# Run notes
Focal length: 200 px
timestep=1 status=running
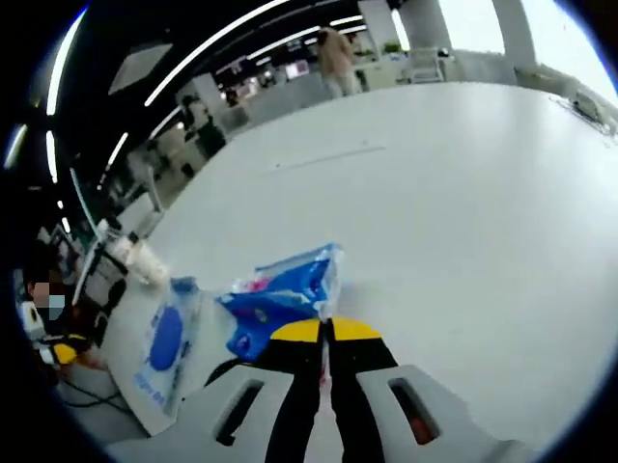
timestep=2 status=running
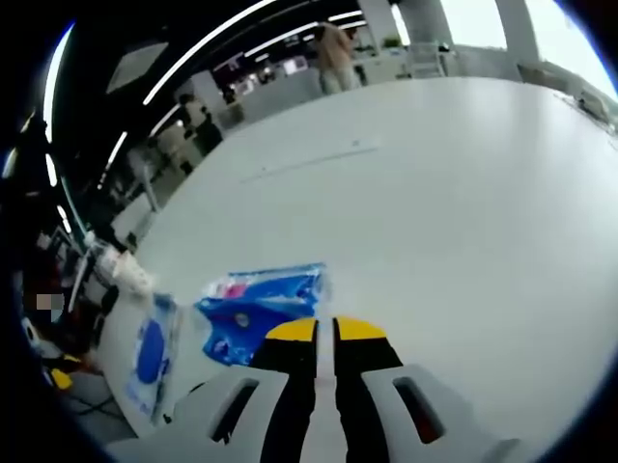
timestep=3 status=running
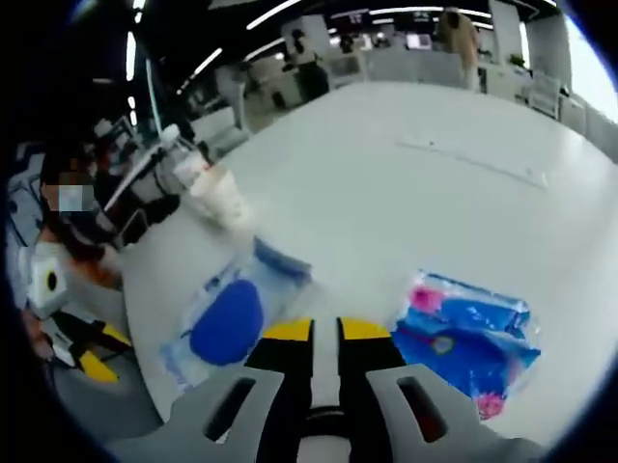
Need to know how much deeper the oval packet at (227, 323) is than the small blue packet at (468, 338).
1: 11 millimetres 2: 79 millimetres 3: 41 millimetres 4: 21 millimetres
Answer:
2
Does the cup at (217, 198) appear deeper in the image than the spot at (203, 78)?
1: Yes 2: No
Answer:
2
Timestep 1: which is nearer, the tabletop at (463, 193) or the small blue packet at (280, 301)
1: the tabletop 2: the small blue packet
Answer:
2
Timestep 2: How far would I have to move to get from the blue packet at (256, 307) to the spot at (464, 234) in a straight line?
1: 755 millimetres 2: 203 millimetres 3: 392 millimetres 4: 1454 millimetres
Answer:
2
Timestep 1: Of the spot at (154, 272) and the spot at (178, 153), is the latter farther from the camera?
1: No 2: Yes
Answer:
2
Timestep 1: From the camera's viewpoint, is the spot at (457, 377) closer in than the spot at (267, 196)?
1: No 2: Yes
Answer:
2
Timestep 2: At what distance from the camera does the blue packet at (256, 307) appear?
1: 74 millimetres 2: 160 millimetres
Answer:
2
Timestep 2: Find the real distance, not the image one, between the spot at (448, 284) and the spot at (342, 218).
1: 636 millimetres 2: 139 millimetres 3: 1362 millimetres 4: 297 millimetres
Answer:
2
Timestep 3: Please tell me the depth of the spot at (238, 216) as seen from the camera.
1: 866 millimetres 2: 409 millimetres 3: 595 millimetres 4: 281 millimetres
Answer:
4
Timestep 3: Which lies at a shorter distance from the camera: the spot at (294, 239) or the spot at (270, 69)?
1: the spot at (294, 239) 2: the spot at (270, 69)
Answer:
1
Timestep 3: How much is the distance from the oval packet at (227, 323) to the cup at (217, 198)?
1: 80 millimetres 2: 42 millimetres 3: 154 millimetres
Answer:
3
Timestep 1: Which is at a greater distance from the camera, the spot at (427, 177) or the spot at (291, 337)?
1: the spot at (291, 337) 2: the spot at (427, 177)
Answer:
2
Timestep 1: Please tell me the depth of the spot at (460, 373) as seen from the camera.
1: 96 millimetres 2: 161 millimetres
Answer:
1
